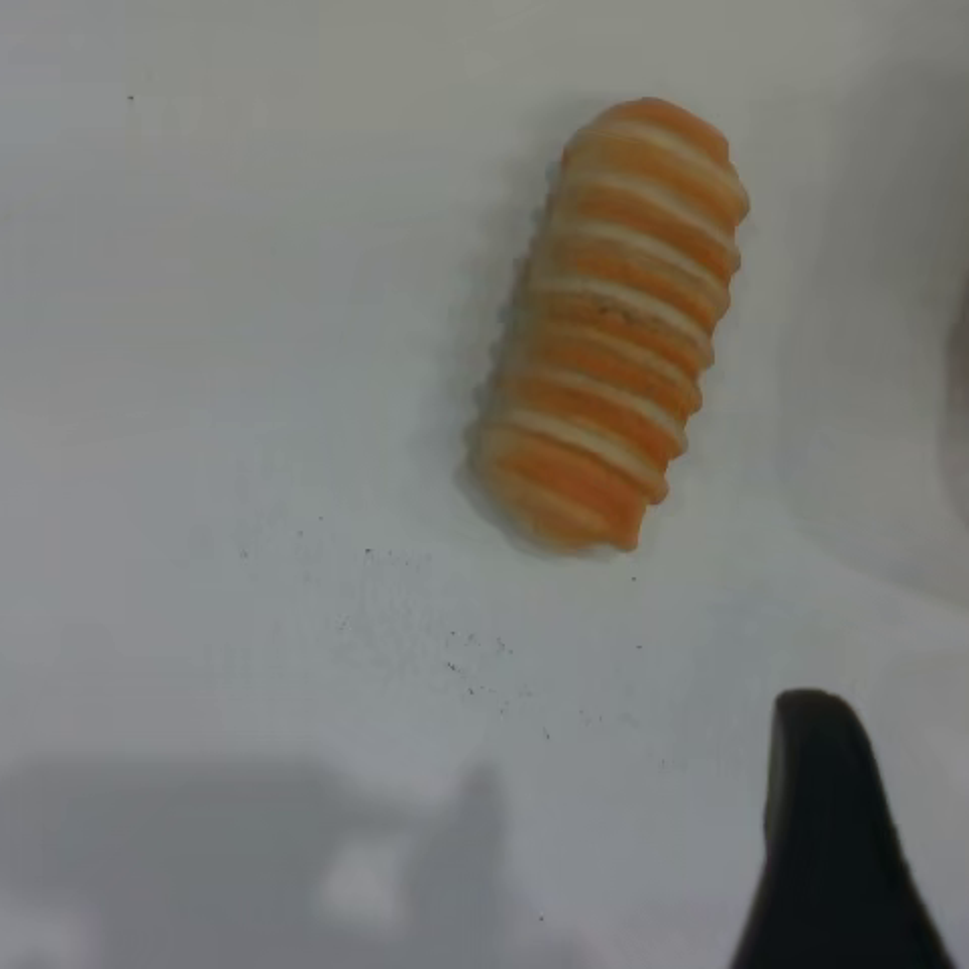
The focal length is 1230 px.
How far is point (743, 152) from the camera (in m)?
0.394
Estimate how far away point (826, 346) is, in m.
0.378
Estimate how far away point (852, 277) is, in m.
0.386
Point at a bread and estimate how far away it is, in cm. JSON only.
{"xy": [614, 380], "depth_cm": 32.1}
